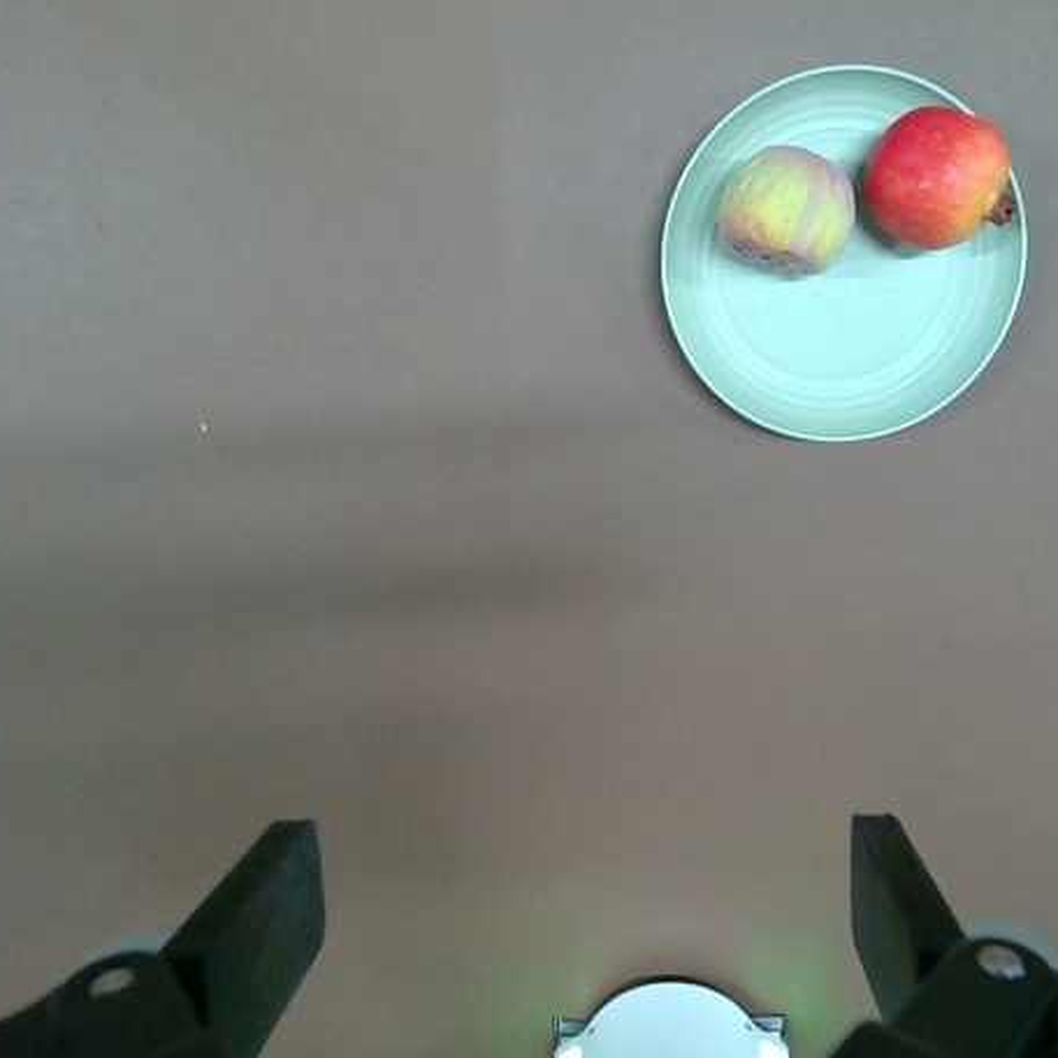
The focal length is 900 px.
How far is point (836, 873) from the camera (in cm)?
67.0
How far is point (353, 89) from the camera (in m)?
0.550
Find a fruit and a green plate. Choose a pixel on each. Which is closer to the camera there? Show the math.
Fruit: at (787, 212), depth: about 48.8 cm
Green plate: at (850, 351), depth: about 57.7 cm
Depths: 48.8 < 57.7
Answer: fruit
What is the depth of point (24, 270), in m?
0.578
